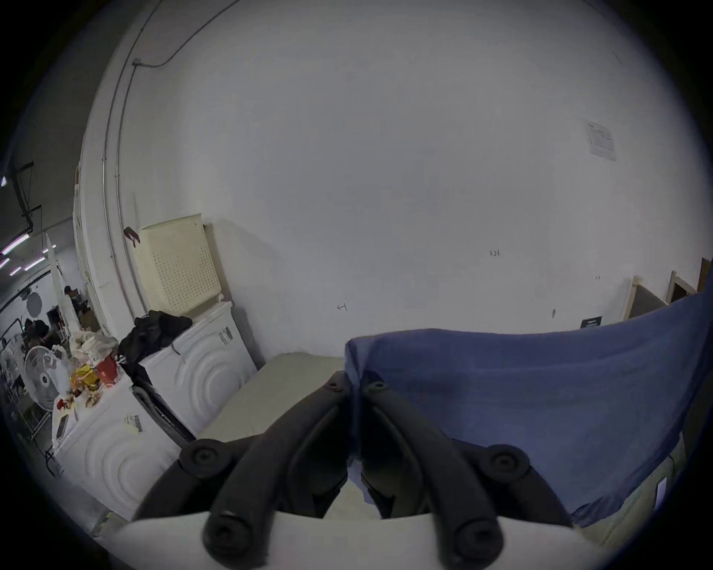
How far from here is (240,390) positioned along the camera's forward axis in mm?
804

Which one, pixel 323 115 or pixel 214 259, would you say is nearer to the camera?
pixel 323 115

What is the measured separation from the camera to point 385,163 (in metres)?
0.666

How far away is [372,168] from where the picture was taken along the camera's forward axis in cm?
68.4

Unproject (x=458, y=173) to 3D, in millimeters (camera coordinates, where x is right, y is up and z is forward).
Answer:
(353, 390, 611)

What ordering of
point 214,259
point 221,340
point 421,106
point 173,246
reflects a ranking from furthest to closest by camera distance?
point 214,259
point 221,340
point 173,246
point 421,106

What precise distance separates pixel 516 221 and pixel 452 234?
0.259m

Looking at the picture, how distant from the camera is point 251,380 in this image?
867 millimetres

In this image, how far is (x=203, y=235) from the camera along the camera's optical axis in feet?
2.925

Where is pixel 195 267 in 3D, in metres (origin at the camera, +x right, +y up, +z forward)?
(-0.800, 0.094, 0.846)

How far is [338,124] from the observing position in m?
0.645

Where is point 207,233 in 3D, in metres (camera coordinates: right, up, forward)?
(-0.877, 0.305, 1.014)

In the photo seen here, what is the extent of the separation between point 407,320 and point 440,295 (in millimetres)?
178

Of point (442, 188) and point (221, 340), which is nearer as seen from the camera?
point (442, 188)

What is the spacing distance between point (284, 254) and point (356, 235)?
1.163 ft

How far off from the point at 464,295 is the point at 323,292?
1.959ft

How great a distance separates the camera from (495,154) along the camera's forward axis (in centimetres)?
53.9

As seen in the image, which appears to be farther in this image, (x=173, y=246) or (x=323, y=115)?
(x=173, y=246)

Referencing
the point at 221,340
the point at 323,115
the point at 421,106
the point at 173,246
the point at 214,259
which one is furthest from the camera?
the point at 214,259

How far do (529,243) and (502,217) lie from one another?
0.510 feet

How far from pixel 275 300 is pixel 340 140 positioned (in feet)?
2.619

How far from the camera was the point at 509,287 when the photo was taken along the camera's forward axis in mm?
692

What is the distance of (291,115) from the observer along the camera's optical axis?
2.179 feet
